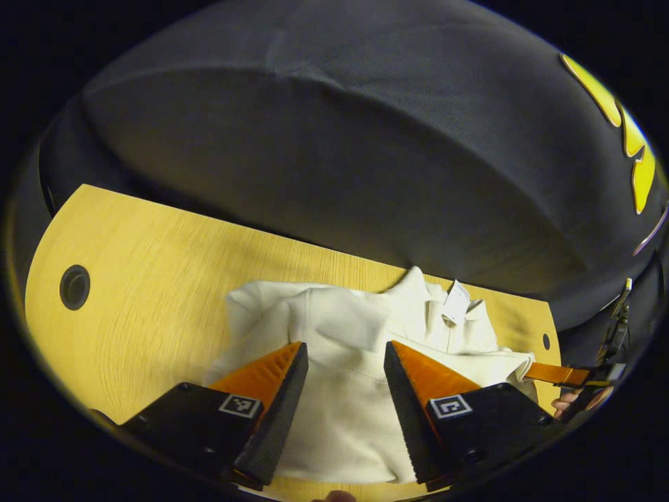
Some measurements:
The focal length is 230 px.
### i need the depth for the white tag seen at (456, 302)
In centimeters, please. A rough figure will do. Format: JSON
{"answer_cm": 25}

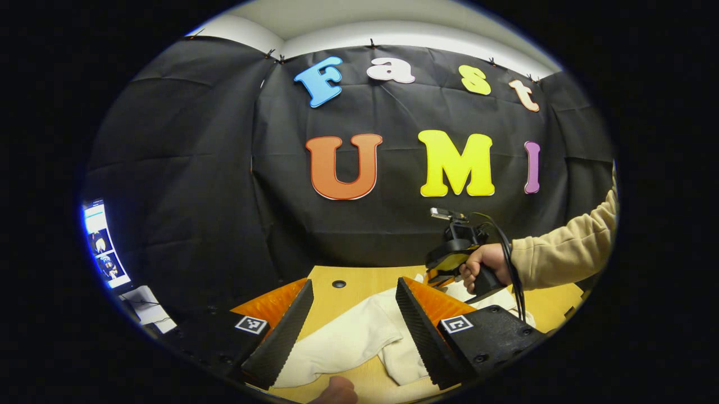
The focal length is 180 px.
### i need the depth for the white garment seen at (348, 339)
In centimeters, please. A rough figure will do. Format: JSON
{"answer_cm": 32}

